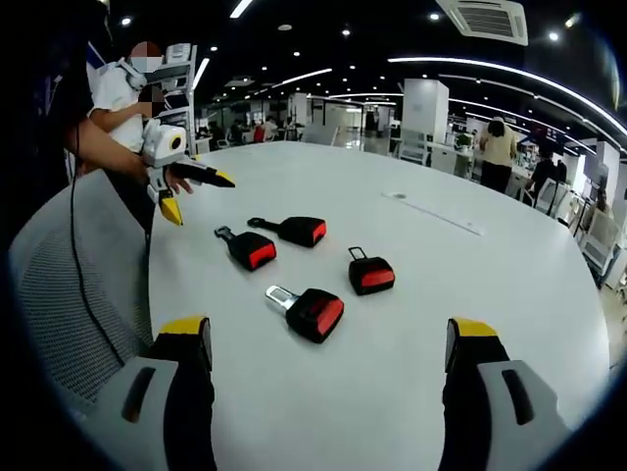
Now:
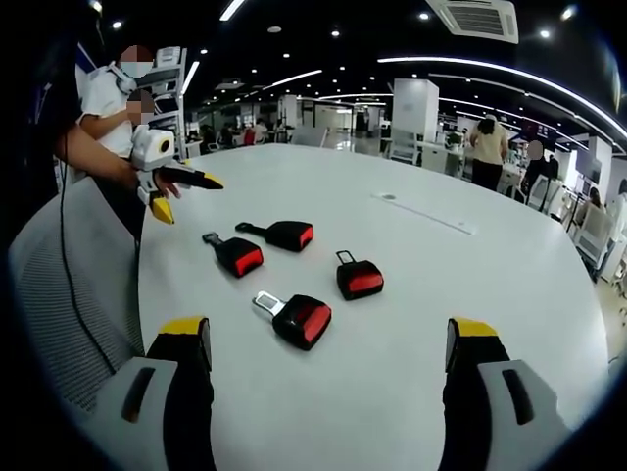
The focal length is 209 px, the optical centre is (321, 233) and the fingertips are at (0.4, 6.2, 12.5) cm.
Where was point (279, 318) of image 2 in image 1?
[292, 311]
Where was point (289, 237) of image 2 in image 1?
[302, 233]
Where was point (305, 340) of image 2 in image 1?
[318, 332]
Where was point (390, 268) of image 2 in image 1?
[401, 265]
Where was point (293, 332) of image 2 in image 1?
[306, 325]
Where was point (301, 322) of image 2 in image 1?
[314, 315]
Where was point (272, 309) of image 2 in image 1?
[285, 303]
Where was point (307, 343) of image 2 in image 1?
[319, 336]
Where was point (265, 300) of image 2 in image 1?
[278, 294]
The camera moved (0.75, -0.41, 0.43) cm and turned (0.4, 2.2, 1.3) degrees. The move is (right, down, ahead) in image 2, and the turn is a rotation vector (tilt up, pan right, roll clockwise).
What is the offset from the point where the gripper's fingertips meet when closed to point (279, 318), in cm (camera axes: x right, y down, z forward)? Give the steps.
In image 1: (292, 311)
Lens distortion: small
Without the rotation = (292, 311) rotated by (-0.4, -2.2, -1.3) degrees = (285, 314)
Parallax in x = 285 - 279 = 6 px, too small to triangulate
Estimated depth: about 19.9 cm
Right of the camera: about -4.3 cm
Down from the camera: about 8.7 cm
Offset = (right, down, depth) - fingertips = (-4.3, 8.7, 19.9) - (0.4, 6.2, 12.5) = (-4.7, 2.5, 7.4) cm
Is that point where the fingertips would close? no
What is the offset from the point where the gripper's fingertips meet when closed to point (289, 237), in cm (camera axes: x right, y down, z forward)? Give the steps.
In image 1: (302, 233)
Lens distortion: small
Without the rotation = (302, 233) rotated by (-0.4, -2.2, -1.3) degrees = (294, 235)
Parallax in x = 294 - 289 = 5 px, too small to triangulate
Estimated depth: about 33.1 cm
Right of the camera = (x - centre x) * depth / focal length = (289 - 321) * 33.1 / 209 = -5.1 cm
Down from the camera = (y - centre y) * depth / focal length = (237 - 233) * 33.1 / 209 = 0.6 cm
Offset = (right, down, depth) - fingertips = (-5.1, 0.6, 33.1) - (0.4, 6.2, 12.5) = (-5.5, -5.6, 20.6) cm
Is that point where the fingertips would close? no
